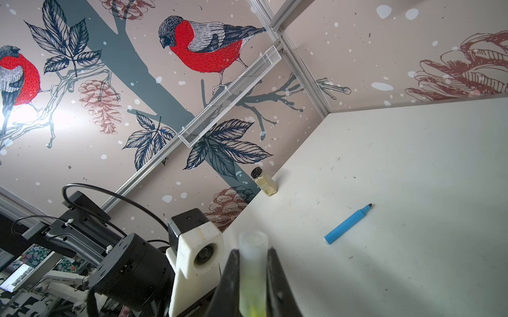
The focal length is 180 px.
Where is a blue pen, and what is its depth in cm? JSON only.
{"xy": [347, 224], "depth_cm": 37.4}
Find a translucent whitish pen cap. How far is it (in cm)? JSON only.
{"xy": [253, 263], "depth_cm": 8.6}
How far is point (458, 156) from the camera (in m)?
0.329
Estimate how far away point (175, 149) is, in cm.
67.9
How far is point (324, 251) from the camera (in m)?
0.379
